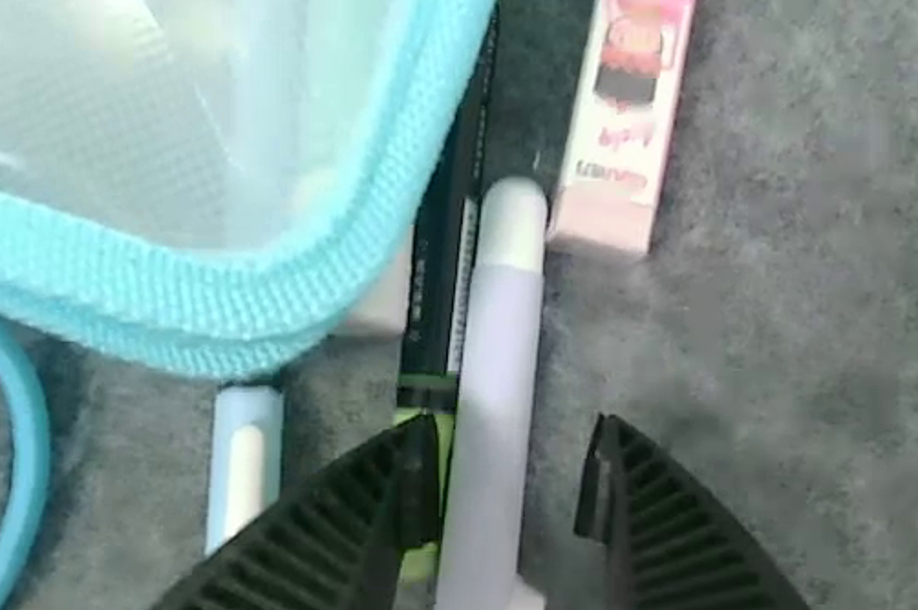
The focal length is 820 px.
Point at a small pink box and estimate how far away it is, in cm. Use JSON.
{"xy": [640, 24], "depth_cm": 13.4}
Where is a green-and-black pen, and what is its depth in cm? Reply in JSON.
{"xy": [441, 247], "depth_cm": 13.2}
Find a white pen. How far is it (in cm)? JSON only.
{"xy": [487, 603], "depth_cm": 12.8}
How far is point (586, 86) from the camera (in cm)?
13.2
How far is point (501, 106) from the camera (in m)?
0.143
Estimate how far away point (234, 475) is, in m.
0.124
